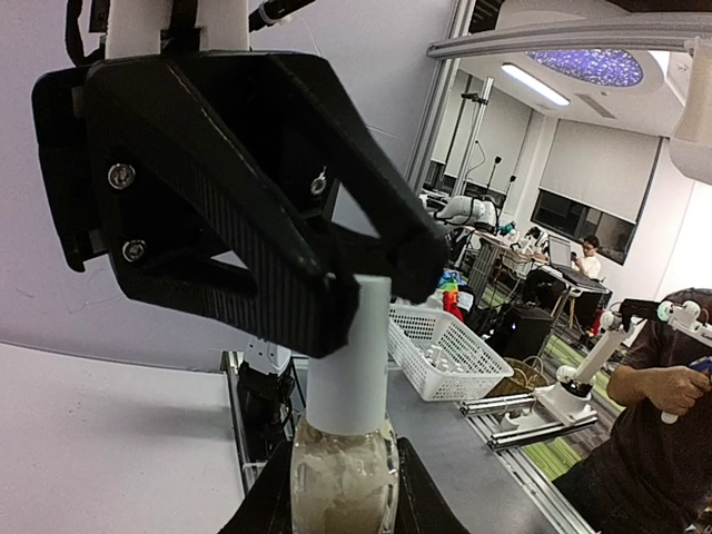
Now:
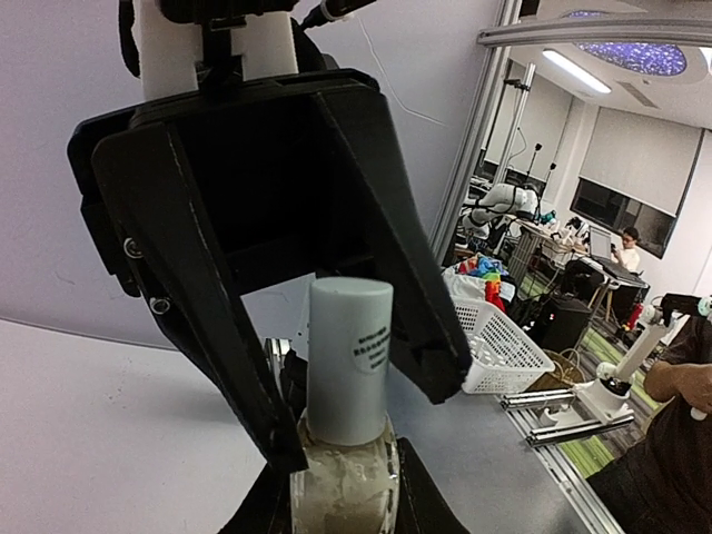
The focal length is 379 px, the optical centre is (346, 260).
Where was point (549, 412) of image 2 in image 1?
[510, 416]
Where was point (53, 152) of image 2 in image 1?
[14, 165]
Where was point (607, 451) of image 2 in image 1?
[576, 453]
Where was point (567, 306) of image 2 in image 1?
[529, 315]
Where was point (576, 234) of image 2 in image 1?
[536, 243]
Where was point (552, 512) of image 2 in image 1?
[518, 514]
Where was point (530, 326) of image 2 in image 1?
[489, 334]
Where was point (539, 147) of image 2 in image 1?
[498, 160]
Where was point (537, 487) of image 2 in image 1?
[501, 490]
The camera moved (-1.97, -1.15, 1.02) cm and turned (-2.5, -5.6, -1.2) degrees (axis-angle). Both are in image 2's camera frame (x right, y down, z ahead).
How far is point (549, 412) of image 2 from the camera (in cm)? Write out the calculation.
Same point in image 1: (510, 416)
Lens distortion: too large to triangulate
Estimated depth ≈ 77.4 cm
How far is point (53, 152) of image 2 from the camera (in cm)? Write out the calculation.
Same point in image 1: (14, 165)
Lens distortion: too large to triangulate
Estimated depth ≈ 52.4 cm
